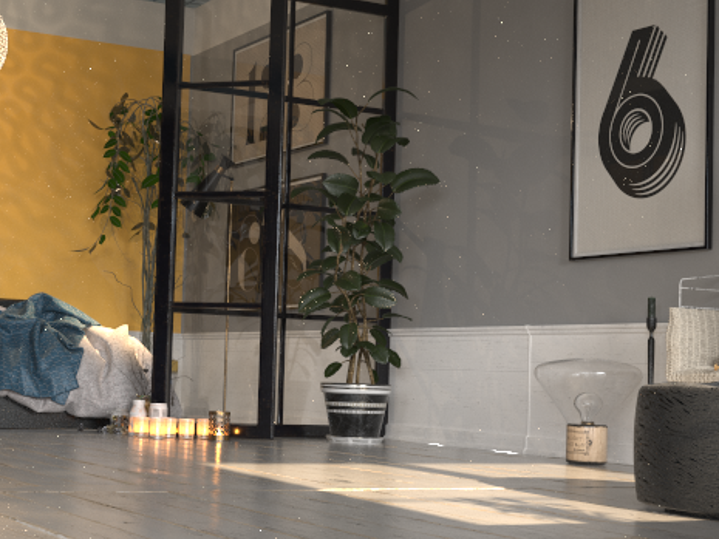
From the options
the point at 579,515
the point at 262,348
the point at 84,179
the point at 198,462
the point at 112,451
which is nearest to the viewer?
the point at 579,515

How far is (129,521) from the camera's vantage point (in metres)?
2.93

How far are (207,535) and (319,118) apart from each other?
4.80 m

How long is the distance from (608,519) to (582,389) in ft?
7.25

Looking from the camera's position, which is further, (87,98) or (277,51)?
(87,98)

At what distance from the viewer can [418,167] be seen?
7408 mm

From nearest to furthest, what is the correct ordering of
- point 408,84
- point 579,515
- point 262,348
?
1. point 579,515
2. point 262,348
3. point 408,84

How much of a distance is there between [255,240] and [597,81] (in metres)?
1.77

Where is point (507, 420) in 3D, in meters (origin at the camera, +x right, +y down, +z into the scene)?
(0.70, 0.72, 6.63)

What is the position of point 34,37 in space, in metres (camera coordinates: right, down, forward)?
(-2.24, -1.60, 9.28)

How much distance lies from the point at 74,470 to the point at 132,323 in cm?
530

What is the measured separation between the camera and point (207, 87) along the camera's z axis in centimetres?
683

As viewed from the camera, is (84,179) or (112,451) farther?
(84,179)

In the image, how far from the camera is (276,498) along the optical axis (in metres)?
3.66

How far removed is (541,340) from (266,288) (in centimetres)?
133

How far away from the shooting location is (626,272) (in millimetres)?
6031

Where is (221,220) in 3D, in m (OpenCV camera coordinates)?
(-0.68, -0.25, 6.77)

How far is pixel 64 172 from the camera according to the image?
9.34m

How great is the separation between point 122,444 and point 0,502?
8.95 ft

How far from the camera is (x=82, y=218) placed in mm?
9400

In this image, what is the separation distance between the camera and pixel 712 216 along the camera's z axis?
5639 millimetres

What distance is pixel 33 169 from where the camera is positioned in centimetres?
922

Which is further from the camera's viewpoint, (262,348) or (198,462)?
(262,348)
